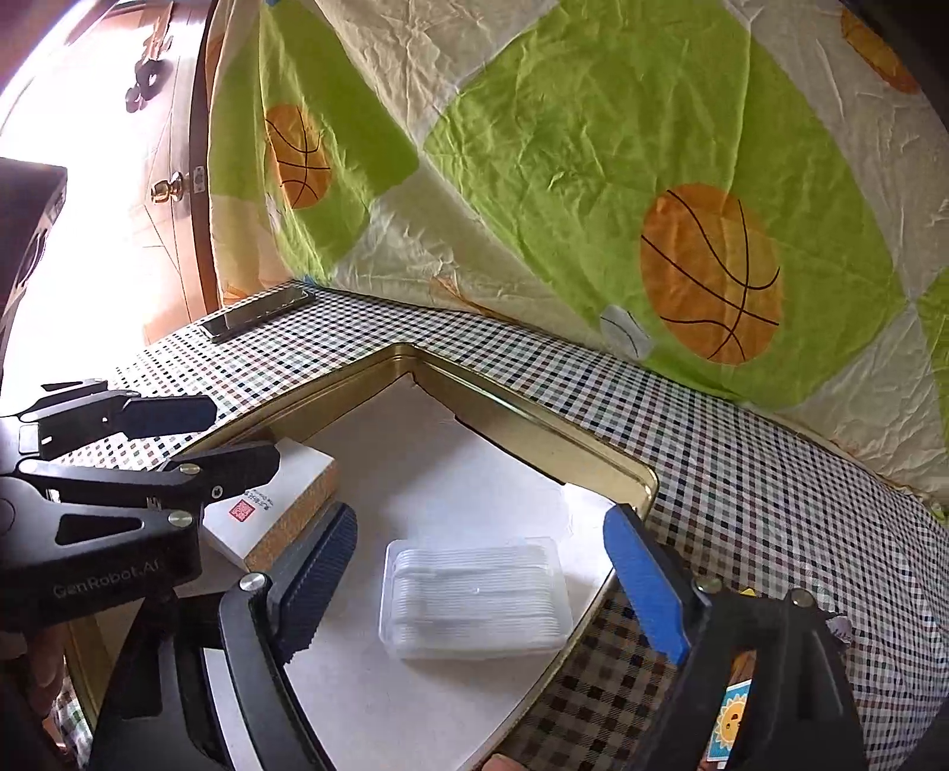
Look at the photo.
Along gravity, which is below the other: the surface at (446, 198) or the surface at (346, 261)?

the surface at (346, 261)

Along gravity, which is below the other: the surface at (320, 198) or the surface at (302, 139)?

the surface at (320, 198)

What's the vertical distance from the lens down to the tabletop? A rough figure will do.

168 mm

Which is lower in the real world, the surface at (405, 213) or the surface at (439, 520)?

the surface at (439, 520)

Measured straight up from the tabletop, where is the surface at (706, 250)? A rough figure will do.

149 mm

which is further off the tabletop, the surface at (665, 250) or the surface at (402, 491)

the surface at (665, 250)

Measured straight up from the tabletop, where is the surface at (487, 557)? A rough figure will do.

19 mm

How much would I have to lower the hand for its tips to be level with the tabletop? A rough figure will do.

61 mm

